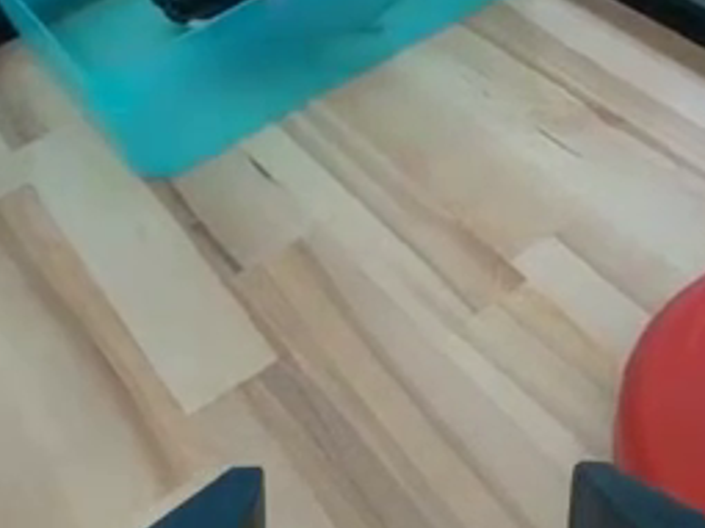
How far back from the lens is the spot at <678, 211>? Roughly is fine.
About 37 cm

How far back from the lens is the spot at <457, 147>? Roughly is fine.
About 41 cm

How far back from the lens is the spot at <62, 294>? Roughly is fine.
About 39 cm

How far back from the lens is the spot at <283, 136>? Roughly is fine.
About 44 cm

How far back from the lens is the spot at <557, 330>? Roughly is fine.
About 33 cm

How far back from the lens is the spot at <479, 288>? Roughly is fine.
About 35 cm

